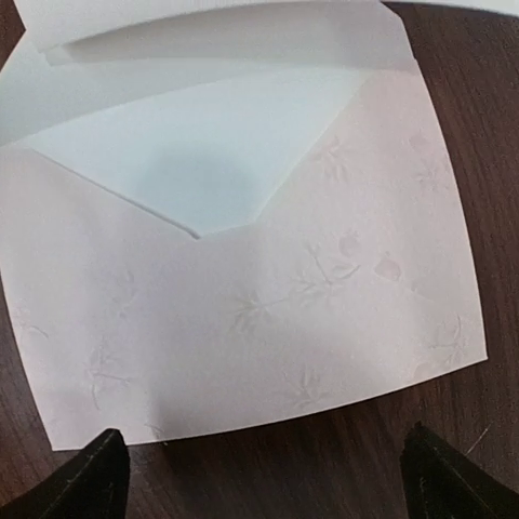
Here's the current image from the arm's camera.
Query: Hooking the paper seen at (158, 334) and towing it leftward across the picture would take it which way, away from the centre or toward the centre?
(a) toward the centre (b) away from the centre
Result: (b)
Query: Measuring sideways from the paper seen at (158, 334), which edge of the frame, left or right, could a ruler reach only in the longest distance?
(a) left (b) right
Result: (b)
